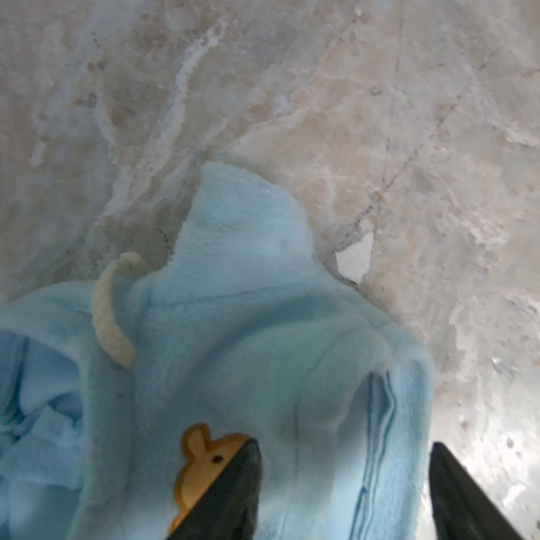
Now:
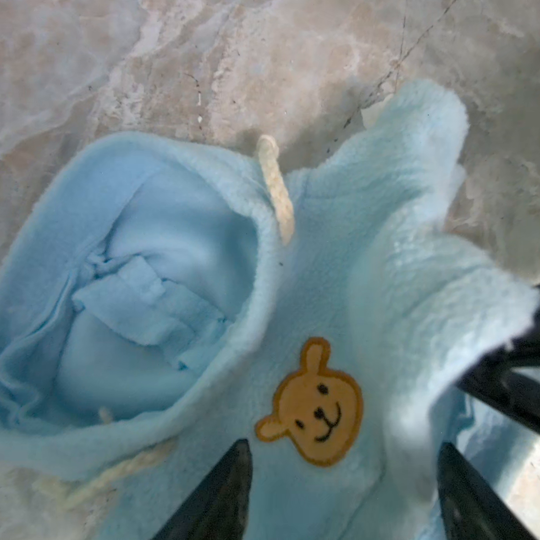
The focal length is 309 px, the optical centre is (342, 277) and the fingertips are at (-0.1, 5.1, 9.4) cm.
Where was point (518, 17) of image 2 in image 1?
[532, 119]
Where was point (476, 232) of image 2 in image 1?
[467, 388]
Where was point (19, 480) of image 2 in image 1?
out of view
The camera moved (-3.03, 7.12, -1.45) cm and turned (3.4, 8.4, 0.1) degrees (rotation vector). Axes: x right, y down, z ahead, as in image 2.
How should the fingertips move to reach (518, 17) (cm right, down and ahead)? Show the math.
Same point in image 1: (532, 119)
Lens distortion: small
Corrected for the turn = (532, 119) rotated by (-3.4, -8.4, -0.1) degrees = (470, 152)
Shift in y = 152 − 17 = 135 px
Pixels from centre = 152 − 277 = -125 px
Depth = (focal length × move down − pixels from centre × move ahead) ÷ shift = (309 × 7.12 − (-125) × (-1.45)) ÷ 135 = (2200.08 − 181.25) ÷ 135 = 2018.83 ÷ 135 = 15.0 cm
Right of the camera ≈ 8.6 cm
Down from the camera ≈ -11.9 cm
From the fingertips = (right, down, depth) − fingertips = (8.6, -11.9, 15.0) − (-0.1, 5.1, 9.4) = (8.7, -17.0, 5.6) cm
Would the fingertips close on that exact spot? no
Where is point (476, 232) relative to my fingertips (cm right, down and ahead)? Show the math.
Same point in image 1: (467, 388)
Lens distortion: small
Corrected for the turn = (467, 388) rotated by (-3.4, -8.4, -0.1) degrees = (419, 403)
Shift in y = 403 − 232 = 171 px
Pixels from centre = 403 − 277 = 126 px
Depth = (focal length × move down − pixels from centre × move ahead) ÷ shift = (309 × 7.12 − 126 × (-1.45)) ÷ 171 = (2200.08 − (-182.7)) ÷ 171 = 2382.78 ÷ 171 = 13.9 cm
Right of the camera = (x − centre x) × depth ÷ focal length = (476 − 342) × 13.9 ÷ 309 = 6.0 cm
Down from the camera = (y − centre y) × depth ÷ focal length = (232 − 277) × 13.9 ÷ 309 = -2.0 cm
From the fingertips = (right, down, depth) − fingertips = (6.0, -2.0, 13.9) − (-0.1, 5.1, 9.4) = (6.1, -7.1, 4.5) cm
Would the fingertips close on that exact spot? no
